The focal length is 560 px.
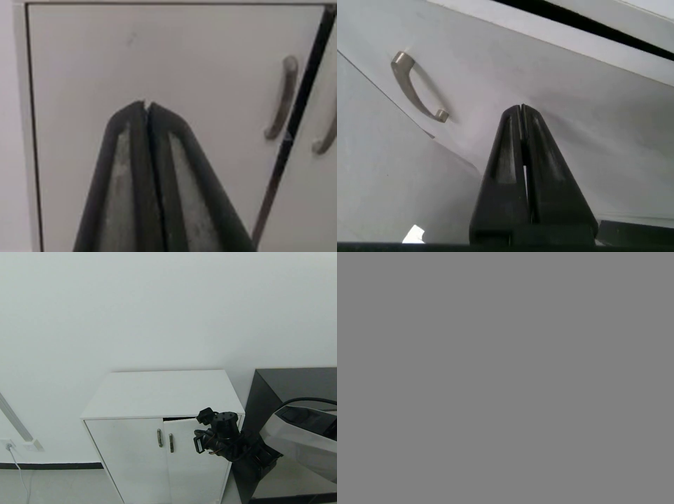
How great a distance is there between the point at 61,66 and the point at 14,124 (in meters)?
0.435

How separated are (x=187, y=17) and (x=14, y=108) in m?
0.455

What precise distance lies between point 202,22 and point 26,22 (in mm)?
153

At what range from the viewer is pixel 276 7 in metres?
0.506

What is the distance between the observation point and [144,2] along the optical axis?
18.75 inches

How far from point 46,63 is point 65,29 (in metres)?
0.037

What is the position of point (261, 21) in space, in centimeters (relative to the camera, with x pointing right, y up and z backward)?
(8.0, 9.3, -51.2)

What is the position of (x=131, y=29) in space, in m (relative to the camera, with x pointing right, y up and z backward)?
(-0.034, 0.084, -0.489)

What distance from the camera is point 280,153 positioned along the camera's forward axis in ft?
2.073

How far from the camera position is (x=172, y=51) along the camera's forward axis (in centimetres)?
51.2

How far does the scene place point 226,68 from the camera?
0.538 m

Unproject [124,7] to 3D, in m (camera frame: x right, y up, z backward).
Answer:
(-0.039, 0.100, -0.474)

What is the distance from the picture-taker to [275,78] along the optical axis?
55.7 centimetres

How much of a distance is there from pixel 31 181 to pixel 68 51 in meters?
0.159

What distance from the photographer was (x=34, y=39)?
0.473 metres

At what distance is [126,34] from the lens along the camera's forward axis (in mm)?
491

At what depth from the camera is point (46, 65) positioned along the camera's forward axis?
1.612 ft
